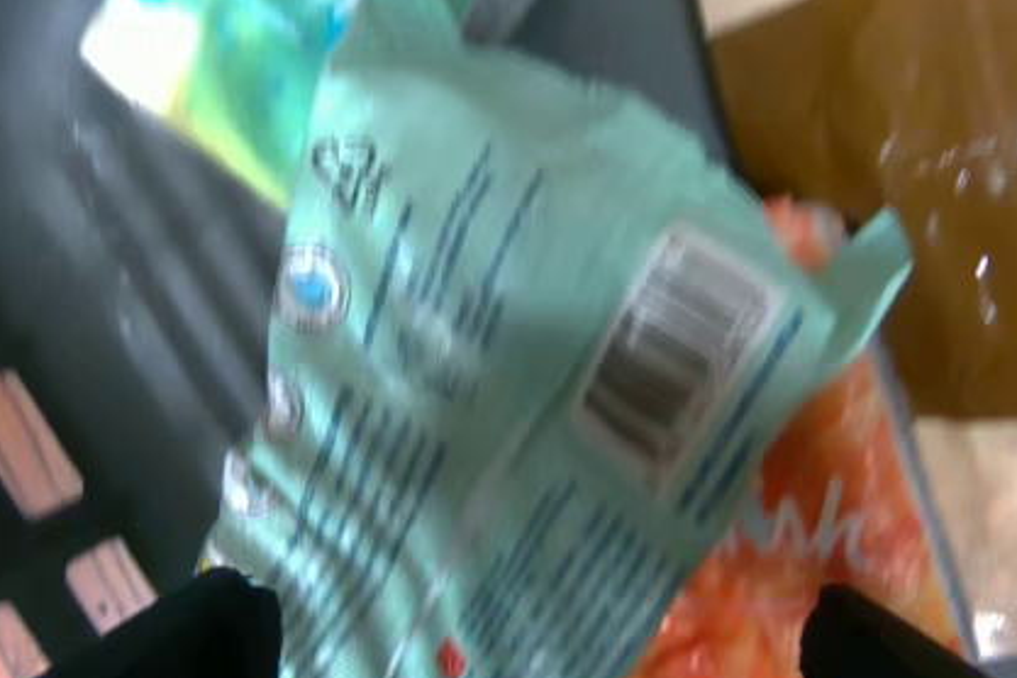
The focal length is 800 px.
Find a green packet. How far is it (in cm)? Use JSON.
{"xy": [559, 337], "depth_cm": 9.6}
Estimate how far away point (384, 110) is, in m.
0.101
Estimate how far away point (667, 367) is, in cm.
9.2
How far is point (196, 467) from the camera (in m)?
0.157
